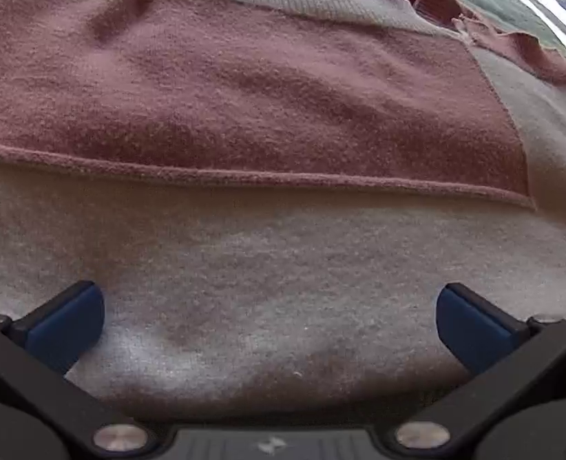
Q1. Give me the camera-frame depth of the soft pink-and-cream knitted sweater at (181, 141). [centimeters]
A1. 18.0 centimeters

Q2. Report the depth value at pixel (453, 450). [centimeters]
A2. 6.2 centimeters

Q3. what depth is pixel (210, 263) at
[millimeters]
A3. 169 millimeters

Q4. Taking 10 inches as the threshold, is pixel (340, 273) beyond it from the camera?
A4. No

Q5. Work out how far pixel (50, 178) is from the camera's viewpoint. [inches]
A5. 6.1 inches

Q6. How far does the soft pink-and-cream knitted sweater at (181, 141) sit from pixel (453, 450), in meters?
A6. 0.146 meters

